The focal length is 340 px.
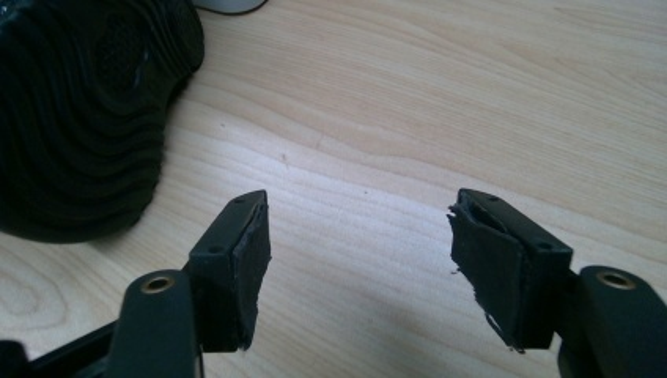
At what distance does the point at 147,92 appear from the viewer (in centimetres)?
15.7

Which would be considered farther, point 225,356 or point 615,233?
point 615,233

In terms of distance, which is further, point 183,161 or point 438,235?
point 183,161

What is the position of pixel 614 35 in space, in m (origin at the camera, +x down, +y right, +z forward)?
(-0.097, 0.178, 0.214)

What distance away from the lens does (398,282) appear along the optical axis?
134mm

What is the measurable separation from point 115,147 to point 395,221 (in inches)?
4.67

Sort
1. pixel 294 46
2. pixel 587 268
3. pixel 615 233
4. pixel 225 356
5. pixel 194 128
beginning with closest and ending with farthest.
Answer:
pixel 587 268 < pixel 225 356 < pixel 615 233 < pixel 194 128 < pixel 294 46

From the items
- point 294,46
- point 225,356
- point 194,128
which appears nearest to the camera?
point 225,356

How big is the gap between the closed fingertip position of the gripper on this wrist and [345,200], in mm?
42

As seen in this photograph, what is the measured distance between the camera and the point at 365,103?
7.38 inches

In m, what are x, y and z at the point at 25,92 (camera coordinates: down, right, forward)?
(-0.030, -0.095, 0.105)

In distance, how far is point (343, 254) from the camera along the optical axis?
0.14m

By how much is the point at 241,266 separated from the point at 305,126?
119mm

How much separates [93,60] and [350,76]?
12.4 cm

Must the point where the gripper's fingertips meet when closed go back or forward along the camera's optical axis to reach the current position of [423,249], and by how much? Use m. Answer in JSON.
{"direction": "forward", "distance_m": 0.029}

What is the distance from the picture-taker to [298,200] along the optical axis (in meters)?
0.15

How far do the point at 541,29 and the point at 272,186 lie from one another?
202 millimetres

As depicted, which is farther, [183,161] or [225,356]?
[183,161]

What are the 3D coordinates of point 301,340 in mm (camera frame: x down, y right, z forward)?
(55, -11, 124)

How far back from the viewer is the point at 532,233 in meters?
0.07

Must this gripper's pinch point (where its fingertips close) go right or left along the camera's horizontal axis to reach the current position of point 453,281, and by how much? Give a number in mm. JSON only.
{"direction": "right", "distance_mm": 39}

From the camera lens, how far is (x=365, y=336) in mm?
124

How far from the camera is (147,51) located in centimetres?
15.8

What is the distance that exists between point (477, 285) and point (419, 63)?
15.4 cm

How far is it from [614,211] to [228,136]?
0.18 meters

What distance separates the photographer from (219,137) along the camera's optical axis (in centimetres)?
17.7

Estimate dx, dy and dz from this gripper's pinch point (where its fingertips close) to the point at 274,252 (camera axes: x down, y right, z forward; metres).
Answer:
(0.020, -0.033, 0.030)
